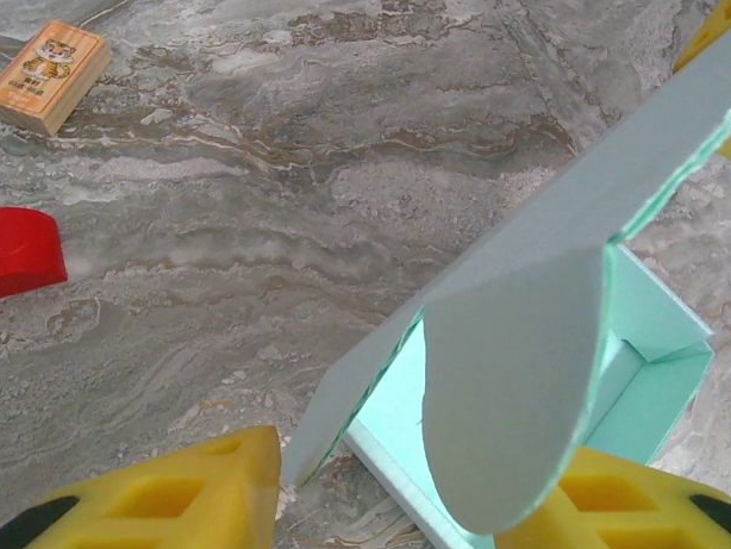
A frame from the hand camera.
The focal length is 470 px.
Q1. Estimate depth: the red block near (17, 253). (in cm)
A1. The camera is 19.2 cm from the red block near (17, 253).

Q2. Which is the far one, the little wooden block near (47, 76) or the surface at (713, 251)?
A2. The surface at (713, 251) is further.

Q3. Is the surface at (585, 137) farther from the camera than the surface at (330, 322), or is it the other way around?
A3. Looks like the surface at (585, 137).

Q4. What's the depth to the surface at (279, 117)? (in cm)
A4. Depth: 26.6 cm.

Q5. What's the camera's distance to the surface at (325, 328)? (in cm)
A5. It's 22.2 cm away.

